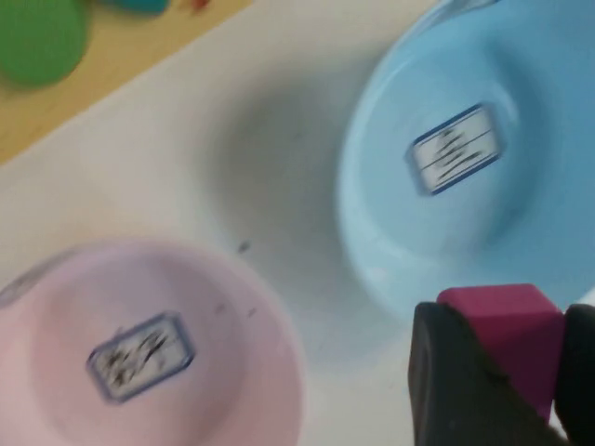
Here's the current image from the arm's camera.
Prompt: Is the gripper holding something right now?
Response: Yes, there is a block between its black fingers.

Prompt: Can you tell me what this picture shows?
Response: A black gripper holds a magenta block above a pale surface with a light blue dish and a pale pink dish, each with a small label inside, and part of a yellowish item with a green round shape is in the top left corner.

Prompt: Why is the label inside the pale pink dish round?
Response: It's actually rectangular.

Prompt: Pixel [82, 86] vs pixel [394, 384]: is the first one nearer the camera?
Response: Yep.

